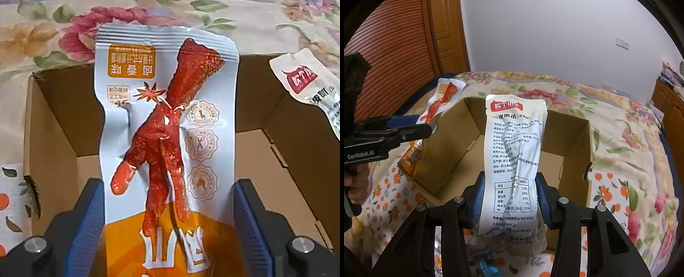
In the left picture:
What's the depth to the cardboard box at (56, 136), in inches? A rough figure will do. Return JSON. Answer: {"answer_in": 11}
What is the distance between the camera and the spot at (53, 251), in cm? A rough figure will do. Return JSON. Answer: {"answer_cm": 8}
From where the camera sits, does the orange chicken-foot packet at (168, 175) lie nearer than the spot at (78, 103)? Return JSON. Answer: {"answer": true}
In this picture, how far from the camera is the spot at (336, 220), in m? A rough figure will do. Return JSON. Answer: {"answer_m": 0.30}
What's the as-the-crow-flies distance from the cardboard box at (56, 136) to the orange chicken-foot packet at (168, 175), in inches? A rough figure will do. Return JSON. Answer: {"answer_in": 7}
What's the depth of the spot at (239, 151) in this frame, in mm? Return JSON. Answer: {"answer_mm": 376}
